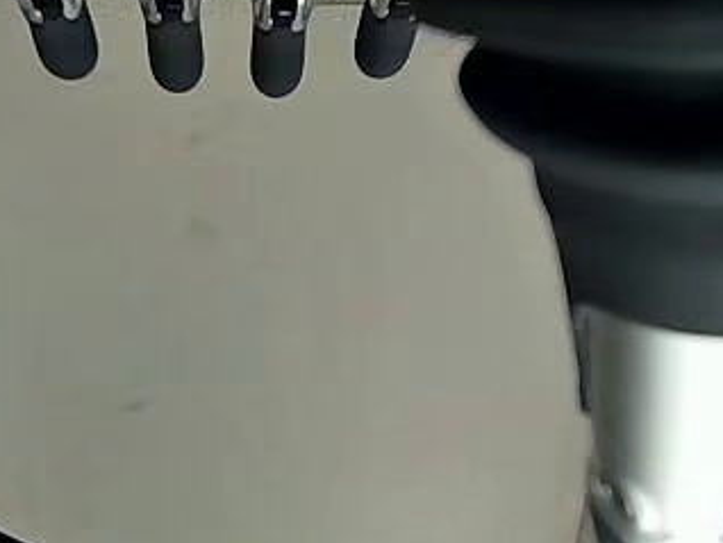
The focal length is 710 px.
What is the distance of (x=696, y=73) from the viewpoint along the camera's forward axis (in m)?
0.052

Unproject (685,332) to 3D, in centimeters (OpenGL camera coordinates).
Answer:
(2.7, -0.5, -6.4)

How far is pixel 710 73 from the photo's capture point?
0.169ft

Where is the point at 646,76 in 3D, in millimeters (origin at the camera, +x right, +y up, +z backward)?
(21, 14, -54)

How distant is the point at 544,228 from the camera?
39.8cm

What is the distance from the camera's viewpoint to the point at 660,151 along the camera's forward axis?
55 mm

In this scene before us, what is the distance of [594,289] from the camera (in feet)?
0.223

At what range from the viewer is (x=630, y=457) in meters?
0.077

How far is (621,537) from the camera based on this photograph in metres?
0.085

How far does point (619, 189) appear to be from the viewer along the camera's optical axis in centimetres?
5.8

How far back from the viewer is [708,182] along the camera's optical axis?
0.178ft
